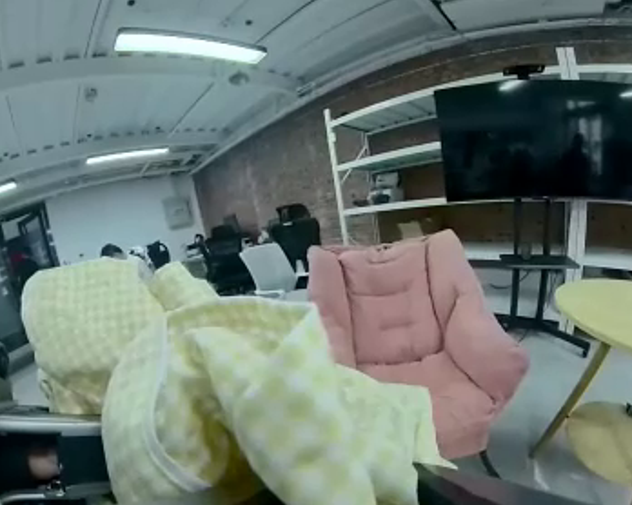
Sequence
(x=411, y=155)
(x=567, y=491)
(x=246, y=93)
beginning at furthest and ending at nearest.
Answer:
(x=246, y=93) → (x=411, y=155) → (x=567, y=491)

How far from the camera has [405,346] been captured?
0.968m

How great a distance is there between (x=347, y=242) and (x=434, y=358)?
2.012m

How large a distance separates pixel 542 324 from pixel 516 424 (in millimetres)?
997

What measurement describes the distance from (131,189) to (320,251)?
594.1 cm

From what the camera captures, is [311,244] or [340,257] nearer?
[340,257]

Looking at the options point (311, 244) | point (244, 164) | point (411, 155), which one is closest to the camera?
point (411, 155)

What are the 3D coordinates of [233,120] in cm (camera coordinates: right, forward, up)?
(-144.3, 480.6, 229.2)

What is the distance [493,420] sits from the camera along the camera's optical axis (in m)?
0.544

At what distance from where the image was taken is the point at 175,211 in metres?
6.149

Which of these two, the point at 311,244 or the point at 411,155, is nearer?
the point at 411,155

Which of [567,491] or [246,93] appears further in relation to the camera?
[246,93]

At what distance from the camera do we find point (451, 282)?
3.165 feet

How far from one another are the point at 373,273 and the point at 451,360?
1.532 ft

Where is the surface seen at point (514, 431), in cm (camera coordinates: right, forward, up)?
(89.3, 84.7, -77.4)

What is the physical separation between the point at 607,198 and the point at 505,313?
42.93 inches

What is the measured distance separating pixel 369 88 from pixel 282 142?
5.148 ft

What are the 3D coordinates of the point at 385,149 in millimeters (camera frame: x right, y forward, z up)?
(729, 3003, 1152)

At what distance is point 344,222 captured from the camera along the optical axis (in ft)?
9.139

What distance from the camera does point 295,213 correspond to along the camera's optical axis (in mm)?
2555

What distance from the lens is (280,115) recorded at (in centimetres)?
398.2

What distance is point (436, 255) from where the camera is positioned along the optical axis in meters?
1.074

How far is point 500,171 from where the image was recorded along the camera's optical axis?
1464 millimetres
